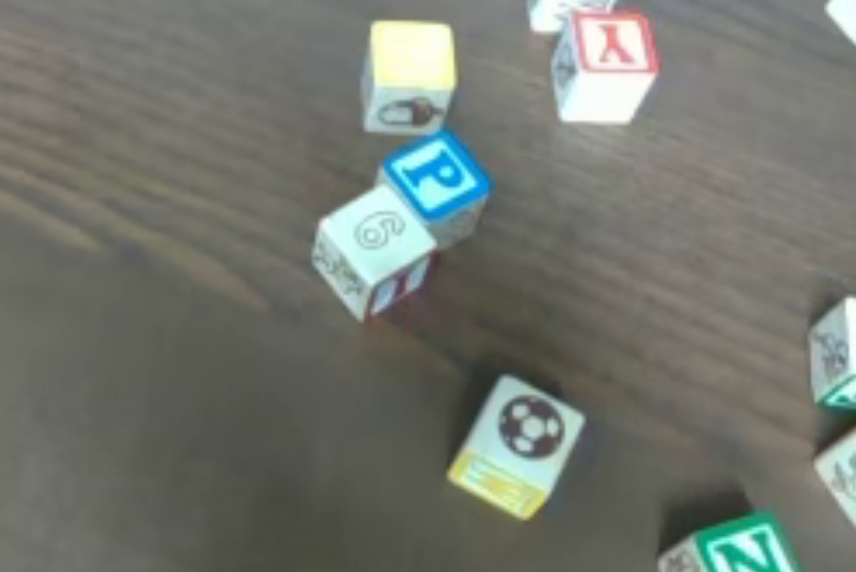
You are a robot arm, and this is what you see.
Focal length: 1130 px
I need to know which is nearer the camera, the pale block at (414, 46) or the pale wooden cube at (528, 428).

the pale wooden cube

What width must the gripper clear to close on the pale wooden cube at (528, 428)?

approx. 2.9 cm

